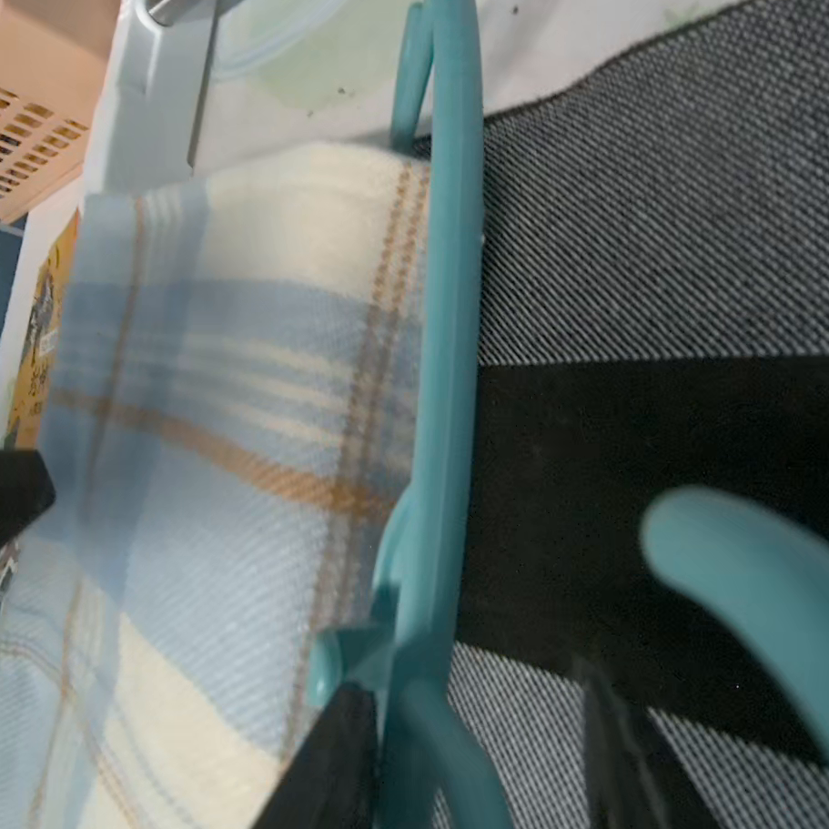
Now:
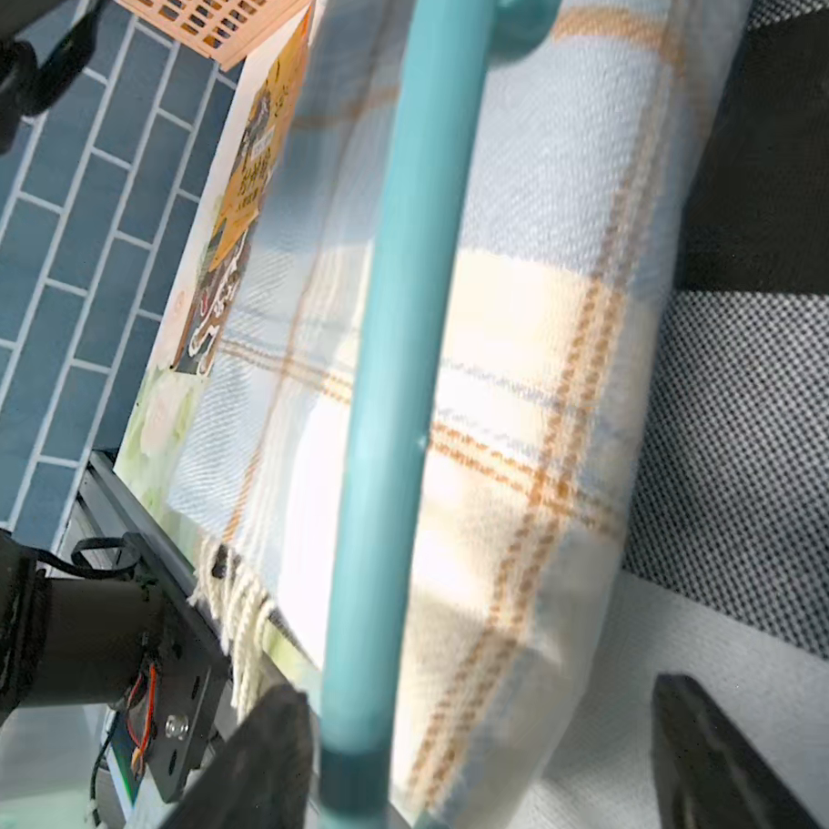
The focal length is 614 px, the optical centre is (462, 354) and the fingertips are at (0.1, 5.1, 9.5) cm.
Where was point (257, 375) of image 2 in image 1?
[41, 679]
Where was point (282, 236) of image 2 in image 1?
[48, 529]
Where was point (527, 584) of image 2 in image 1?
out of view
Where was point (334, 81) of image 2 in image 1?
[84, 356]
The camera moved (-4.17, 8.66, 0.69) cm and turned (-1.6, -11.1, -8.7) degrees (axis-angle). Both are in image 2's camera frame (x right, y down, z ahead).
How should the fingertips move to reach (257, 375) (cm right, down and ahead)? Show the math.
Same point in image 1: (41, 679)
Lens distortion: small, but non-square pixels can throw off triangulation
Depth ≈ 25.7 cm
Right of the camera = (x − centre x) × depth ÷ focal length = (257 − 462) × 25.7 ÷ 614 = -8.6 cm
Down from the camera = (y − centre y) × depth ÷ focal length = (375 − 354) × 25.7 ÷ 614 = 0.9 cm
From the fingertips = (right, down, depth) − fingertips = (-8.6, 0.9, 25.7) − (0.1, 5.1, 9.5) = (-8.7, -4.2, 16.2) cm
Would the fingertips close on that exact spot? no
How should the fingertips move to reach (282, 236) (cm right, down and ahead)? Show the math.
Same point in image 1: (48, 529)
Lens distortion: small, but non-square pixels can throw off triangulation
Depth ≈ 26.7 cm
Right of the camera ≈ -7.9 cm
Down from the camera ≈ -4.8 cm
From the fingertips = (right, down, depth) − fingertips = (-7.9, -4.8, 26.7) − (0.1, 5.1, 9.5) = (-8.0, -9.9, 17.2) cm
Would the fingertips close on that exact spot? no
